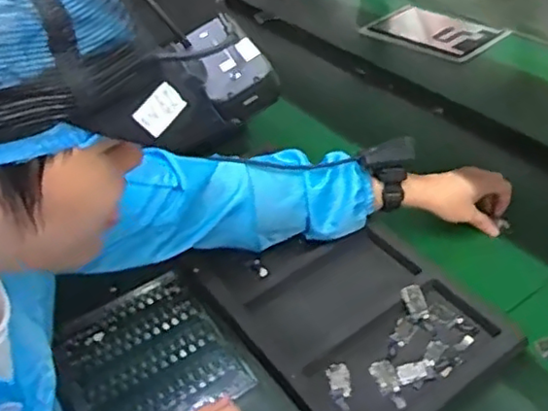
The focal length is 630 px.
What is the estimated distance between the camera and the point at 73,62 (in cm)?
35.0

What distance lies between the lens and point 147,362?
2.392ft

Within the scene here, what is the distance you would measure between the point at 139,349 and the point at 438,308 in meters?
0.345

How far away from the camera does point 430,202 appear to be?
2.516ft

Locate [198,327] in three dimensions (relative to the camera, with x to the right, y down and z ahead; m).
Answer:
(-0.086, 0.143, 0.755)

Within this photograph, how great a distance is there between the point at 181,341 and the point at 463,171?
0.413 meters

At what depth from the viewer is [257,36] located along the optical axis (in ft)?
4.770

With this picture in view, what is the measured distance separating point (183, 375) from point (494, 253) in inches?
16.16

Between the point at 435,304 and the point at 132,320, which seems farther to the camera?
the point at 132,320

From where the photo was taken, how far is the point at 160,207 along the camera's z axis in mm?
678

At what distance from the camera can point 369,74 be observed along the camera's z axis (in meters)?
1.355

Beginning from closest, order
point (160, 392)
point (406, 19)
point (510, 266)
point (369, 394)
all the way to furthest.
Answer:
point (369, 394) → point (160, 392) → point (510, 266) → point (406, 19)

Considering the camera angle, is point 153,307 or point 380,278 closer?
point 380,278

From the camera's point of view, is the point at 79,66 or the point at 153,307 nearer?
the point at 79,66

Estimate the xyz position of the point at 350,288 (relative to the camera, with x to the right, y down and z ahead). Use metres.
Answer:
(0.088, 0.094, 0.717)

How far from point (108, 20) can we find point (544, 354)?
0.536 metres

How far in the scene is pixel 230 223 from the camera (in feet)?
2.341

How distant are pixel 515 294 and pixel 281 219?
300mm

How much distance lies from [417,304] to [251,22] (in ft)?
3.278

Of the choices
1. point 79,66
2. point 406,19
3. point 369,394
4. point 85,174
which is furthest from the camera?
point 406,19

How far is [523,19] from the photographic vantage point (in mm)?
1556

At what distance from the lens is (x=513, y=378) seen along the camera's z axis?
0.630 metres

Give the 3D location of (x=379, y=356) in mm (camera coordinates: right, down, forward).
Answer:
(112, 159, 663)
